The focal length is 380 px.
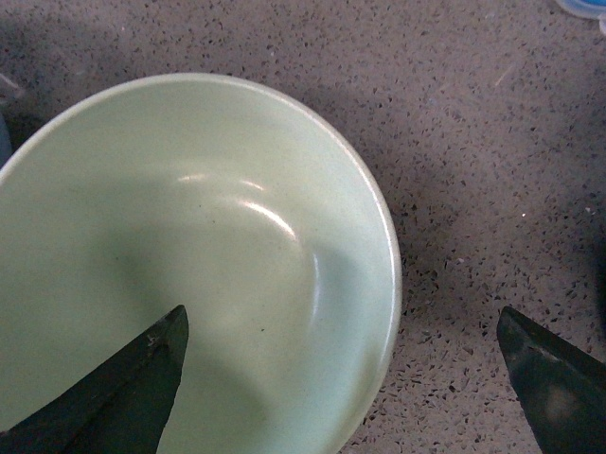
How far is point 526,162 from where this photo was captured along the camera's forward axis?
0.574 feet

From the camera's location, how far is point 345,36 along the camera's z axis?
0.620 ft

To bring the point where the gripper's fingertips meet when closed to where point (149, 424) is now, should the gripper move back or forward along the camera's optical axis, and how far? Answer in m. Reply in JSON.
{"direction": "back", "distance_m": 0.020}

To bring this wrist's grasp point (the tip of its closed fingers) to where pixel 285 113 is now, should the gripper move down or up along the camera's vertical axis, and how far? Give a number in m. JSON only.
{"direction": "up", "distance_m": 0.060}

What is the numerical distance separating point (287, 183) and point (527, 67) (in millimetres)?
137

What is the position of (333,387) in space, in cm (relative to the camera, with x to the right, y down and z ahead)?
(1.0, 5.0, 12.0)

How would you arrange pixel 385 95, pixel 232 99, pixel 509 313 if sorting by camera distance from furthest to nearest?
pixel 385 95 → pixel 232 99 → pixel 509 313

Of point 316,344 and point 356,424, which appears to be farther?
point 316,344

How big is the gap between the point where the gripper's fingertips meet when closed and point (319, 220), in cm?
5.5

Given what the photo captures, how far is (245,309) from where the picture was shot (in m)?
0.163

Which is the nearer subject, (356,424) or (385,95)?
(356,424)

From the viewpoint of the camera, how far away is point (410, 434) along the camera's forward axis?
15.4cm

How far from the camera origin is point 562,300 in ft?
0.534

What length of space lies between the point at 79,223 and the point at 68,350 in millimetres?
46

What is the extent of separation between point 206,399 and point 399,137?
142 millimetres

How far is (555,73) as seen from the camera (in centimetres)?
18.3

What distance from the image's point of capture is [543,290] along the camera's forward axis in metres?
0.164

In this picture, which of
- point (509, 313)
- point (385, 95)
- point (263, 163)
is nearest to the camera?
point (509, 313)

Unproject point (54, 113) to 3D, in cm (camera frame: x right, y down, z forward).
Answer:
(-12.2, -5.8, 18.3)

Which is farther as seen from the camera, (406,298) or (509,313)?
(406,298)

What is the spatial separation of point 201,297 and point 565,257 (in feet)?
0.533

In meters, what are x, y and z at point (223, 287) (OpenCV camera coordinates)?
(-0.035, 0.024, 0.165)

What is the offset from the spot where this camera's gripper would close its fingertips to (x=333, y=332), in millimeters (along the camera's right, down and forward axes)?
(4, 16, 43)

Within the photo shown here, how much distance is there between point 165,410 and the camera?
0.289ft

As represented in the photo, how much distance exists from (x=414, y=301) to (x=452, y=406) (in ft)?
0.149

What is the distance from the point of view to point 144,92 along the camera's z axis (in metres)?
0.121

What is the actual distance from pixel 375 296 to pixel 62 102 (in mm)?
177
